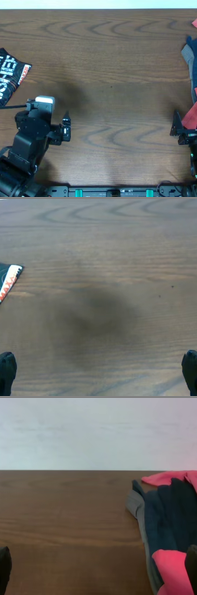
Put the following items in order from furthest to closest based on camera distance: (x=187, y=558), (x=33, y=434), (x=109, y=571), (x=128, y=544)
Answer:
(x=33, y=434) → (x=128, y=544) → (x=109, y=571) → (x=187, y=558)

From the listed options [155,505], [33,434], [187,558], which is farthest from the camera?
[33,434]

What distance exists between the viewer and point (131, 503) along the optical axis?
0.40m

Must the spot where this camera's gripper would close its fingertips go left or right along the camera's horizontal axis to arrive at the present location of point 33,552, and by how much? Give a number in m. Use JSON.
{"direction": "left", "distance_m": 0.113}

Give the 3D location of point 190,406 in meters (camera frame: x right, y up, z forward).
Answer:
(0.251, 0.247, 0.483)

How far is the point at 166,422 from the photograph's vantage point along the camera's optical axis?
50.8cm

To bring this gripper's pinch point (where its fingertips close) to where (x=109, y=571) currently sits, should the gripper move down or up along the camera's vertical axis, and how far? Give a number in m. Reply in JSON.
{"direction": "down", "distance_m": 0.083}

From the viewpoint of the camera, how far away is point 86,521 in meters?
0.38

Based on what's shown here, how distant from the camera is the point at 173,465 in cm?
57.5

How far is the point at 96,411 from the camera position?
1.658 feet

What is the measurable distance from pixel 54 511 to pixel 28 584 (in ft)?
0.59

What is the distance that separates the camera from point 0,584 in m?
0.09

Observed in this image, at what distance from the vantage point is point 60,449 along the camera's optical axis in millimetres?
572

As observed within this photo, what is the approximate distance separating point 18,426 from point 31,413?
6.2 cm

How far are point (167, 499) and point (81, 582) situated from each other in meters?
0.26

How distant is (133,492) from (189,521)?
0.428 ft

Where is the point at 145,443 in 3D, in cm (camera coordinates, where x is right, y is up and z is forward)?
(14.5, 16.4, 54.4)

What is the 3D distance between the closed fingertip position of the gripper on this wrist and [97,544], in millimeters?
235

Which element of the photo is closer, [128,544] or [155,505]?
[128,544]

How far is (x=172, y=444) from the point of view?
54.0 cm

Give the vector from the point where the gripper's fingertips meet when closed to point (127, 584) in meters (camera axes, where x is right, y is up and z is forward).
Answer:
(0.044, -0.094, 0.163)

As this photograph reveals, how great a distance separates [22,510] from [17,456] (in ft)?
0.86

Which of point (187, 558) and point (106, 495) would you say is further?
point (106, 495)

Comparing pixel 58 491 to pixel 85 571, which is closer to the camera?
pixel 85 571

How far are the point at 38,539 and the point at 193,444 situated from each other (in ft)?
1.66

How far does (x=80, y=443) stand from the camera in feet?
1.83

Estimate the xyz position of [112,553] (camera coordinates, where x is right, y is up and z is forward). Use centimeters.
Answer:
(2.4, -9.9, 30.7)
